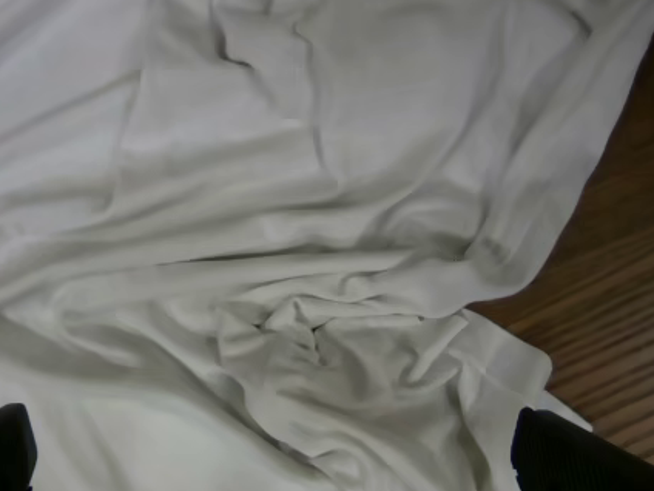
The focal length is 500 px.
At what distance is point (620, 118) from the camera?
0.738ft

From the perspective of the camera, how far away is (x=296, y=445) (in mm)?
234

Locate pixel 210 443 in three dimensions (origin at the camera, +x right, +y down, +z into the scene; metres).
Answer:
(-0.057, 0.096, 0.238)

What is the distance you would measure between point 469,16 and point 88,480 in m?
0.290

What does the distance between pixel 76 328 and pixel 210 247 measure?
8.3cm

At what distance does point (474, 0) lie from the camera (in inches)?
9.08

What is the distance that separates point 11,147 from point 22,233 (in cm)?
4.6

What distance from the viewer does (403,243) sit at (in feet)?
0.760

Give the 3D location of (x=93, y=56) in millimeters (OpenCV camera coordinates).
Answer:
(-120, -97, 247)

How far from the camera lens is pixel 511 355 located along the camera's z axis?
0.743ft

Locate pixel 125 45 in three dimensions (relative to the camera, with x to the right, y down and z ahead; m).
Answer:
(-0.102, -0.101, 0.245)

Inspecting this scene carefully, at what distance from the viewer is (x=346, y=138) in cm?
23.5

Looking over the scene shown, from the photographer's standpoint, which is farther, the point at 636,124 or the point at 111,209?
the point at 111,209

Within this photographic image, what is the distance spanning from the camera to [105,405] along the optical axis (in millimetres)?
243

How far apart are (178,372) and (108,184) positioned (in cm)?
10.1

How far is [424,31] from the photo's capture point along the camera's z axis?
23.2 centimetres

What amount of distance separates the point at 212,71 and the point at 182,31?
0.026 meters

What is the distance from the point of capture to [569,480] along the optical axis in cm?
8.2

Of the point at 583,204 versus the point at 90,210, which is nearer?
the point at 583,204

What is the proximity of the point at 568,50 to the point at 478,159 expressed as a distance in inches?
2.37
